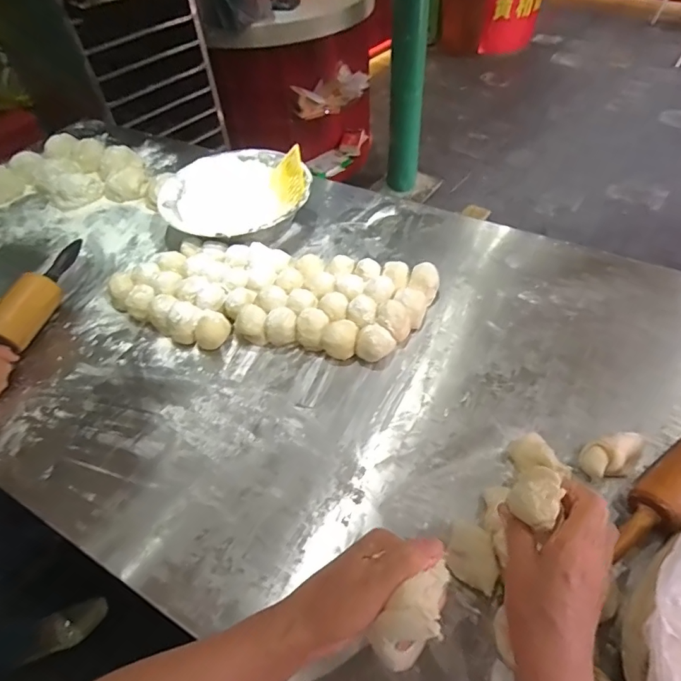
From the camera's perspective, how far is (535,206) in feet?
7.289

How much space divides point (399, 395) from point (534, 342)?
228 millimetres

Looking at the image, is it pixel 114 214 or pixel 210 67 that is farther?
pixel 210 67

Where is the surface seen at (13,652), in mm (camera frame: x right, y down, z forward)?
(-795, 760, 1101)

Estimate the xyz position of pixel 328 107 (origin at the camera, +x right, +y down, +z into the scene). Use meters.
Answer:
(-0.056, -1.057, 2.055)

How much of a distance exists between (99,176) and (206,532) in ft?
3.012

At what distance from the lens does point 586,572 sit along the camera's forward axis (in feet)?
1.076

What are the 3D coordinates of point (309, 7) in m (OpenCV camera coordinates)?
(-0.128, -1.363, 1.854)

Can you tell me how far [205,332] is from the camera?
67.6 centimetres

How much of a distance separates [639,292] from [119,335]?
0.842 meters

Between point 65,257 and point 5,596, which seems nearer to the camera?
point 65,257

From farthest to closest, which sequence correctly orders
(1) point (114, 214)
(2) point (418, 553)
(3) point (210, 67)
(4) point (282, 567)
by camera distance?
(3) point (210, 67) > (1) point (114, 214) > (4) point (282, 567) > (2) point (418, 553)

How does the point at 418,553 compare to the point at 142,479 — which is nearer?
the point at 418,553

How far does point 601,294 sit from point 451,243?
25.9 cm

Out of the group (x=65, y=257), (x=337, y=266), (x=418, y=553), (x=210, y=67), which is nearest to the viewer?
(x=418, y=553)

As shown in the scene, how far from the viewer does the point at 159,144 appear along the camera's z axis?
1.141 meters

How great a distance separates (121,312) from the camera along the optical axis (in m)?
0.772

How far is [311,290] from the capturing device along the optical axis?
2.307ft

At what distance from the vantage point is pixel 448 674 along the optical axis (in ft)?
1.374

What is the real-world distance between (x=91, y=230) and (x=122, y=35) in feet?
3.486

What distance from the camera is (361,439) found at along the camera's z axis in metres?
0.583

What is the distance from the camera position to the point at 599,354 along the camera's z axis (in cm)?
65.2

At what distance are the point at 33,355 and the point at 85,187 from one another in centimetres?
43.3
